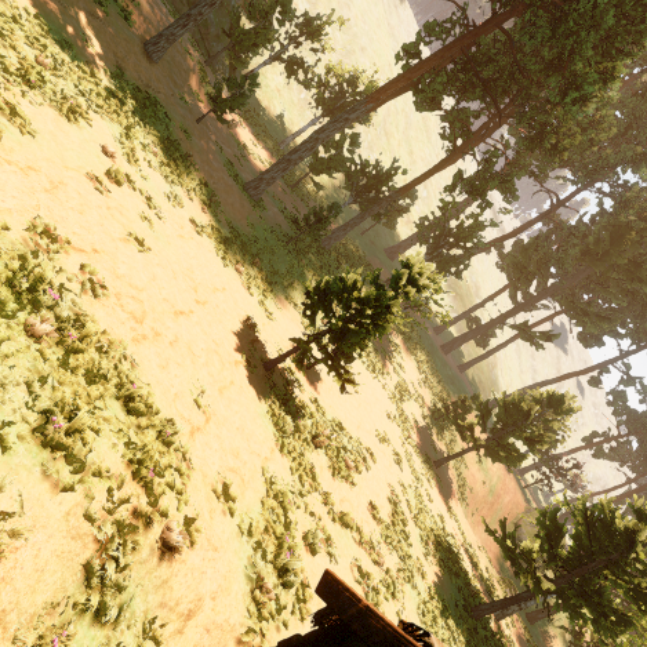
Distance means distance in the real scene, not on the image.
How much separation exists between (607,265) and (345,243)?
22228 millimetres

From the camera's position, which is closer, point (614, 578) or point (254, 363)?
point (254, 363)

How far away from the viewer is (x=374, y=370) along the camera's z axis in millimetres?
27595

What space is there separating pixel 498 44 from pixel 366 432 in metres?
22.4

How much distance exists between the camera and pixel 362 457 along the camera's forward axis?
705 inches

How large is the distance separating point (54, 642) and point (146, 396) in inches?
133

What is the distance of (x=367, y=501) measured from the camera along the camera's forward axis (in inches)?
636

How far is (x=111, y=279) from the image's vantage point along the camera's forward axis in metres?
8.49

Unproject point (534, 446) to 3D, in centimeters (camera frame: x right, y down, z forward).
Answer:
(1182, 681, 2736)

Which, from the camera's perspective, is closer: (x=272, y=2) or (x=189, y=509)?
(x=189, y=509)

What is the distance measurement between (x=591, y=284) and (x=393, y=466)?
29.5 m

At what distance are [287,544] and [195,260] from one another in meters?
8.76

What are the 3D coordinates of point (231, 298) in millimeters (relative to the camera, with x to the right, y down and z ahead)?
(-3310, -913, 15308)

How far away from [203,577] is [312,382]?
36.9 ft

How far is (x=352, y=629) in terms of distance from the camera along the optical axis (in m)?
5.02

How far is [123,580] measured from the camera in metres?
6.18

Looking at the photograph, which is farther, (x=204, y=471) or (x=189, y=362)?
(x=189, y=362)

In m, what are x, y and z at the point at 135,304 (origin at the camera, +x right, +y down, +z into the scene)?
(-3.93, -0.41, 8.83)

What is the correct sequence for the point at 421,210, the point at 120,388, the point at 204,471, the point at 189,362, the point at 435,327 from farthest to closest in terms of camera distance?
the point at 421,210, the point at 435,327, the point at 189,362, the point at 204,471, the point at 120,388

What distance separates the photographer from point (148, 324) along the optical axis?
29.0ft

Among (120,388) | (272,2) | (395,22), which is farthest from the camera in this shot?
(395,22)

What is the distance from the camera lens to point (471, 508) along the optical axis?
35186mm

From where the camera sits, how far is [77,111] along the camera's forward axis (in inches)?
431
